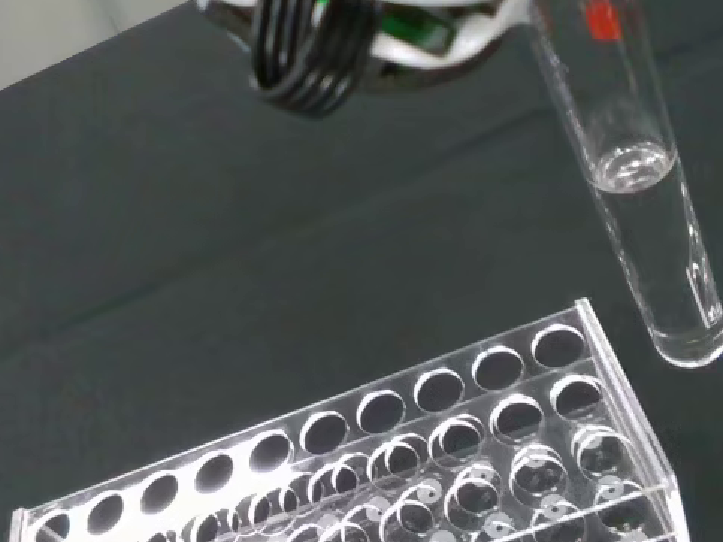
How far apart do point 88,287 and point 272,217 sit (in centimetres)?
12.5

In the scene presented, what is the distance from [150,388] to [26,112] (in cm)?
35.2

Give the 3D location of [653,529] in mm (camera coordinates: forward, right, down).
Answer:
(329, 103, 92)

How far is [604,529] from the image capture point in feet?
1.098

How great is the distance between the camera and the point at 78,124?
706mm

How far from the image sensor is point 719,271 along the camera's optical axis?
0.428 m

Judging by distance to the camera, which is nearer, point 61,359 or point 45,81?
point 61,359

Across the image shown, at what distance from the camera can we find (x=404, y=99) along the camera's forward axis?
591mm

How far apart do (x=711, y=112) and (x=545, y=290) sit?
142 millimetres

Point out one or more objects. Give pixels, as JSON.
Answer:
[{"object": "tube", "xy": [631, 181]}]

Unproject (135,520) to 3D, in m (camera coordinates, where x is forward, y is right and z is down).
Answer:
(0.362, -0.089, 0.098)

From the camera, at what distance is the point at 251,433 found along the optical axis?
0.366m

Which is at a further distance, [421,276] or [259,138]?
[259,138]

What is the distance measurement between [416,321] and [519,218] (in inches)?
3.22

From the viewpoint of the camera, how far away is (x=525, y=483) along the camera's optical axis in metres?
0.328

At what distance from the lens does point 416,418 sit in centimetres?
34.9

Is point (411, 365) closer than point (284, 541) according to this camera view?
No

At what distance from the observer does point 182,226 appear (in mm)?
581
